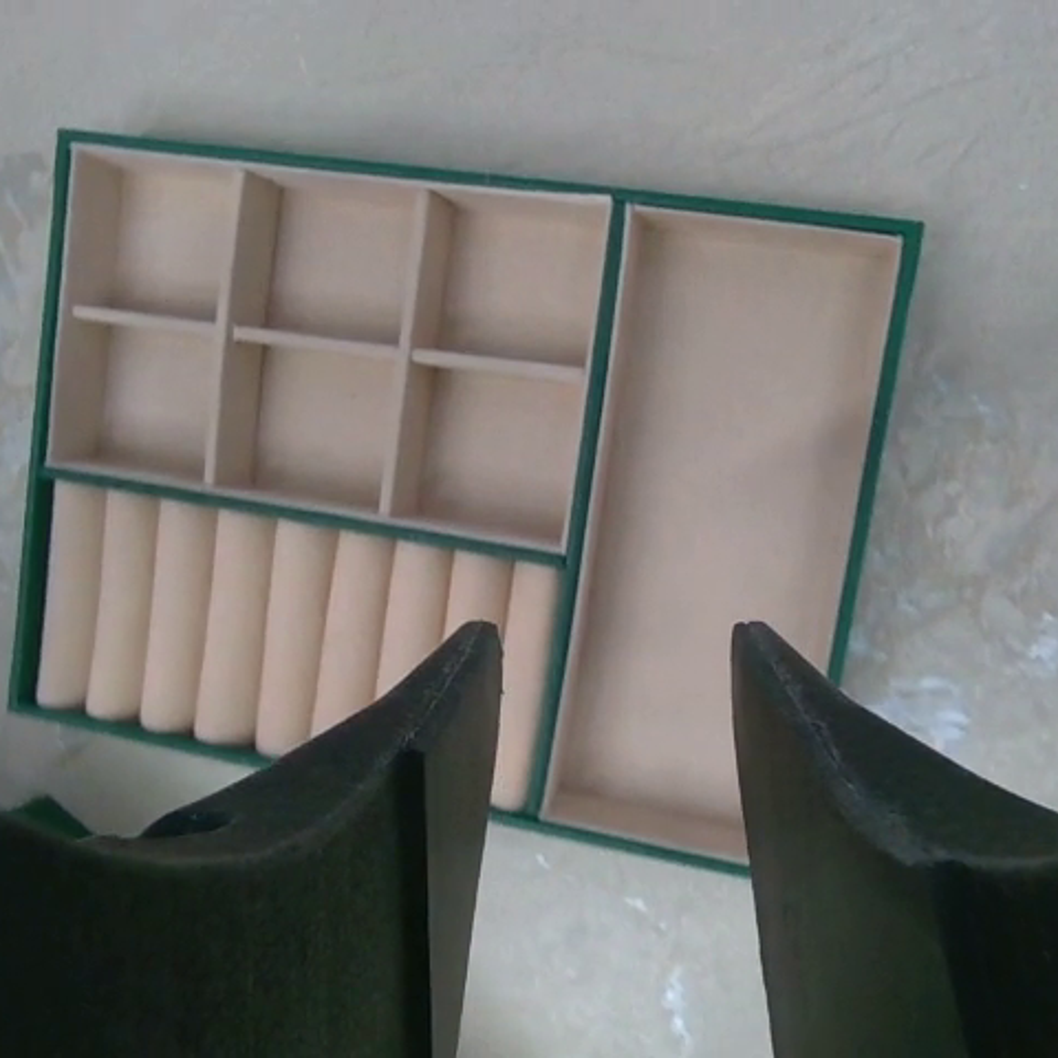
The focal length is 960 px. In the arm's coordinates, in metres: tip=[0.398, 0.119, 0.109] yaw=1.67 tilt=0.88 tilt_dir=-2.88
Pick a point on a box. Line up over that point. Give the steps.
Box: at (439, 397)
Where the gripper would land: (693, 591)
Offset right in the image ≈ -0.066 m
Offset up in the image ≈ 0.051 m
Image right, in the arm's axes = (cos(yaw), sin(yaw)) = (cos(1.67), sin(1.67)) = (-0.099, 0.995)
Image up, in the arm's axes = (-sin(yaw), cos(yaw)) = (-0.995, -0.099)
Move = offset right * image right + offset up * image up = -0.066 * (-0.099, 0.995) + 0.051 * (-0.995, -0.099) = (-0.044, -0.071) m
New position = tip + move = (0.398, 0.119) + (-0.044, -0.071) = (0.354, 0.048) m
Distance to move = sqrt((-0.044)^2 + (-0.071)^2) = 0.084 m
Lined up to begin with (within 0.02 m)? 0.084 >= 0.02, so no
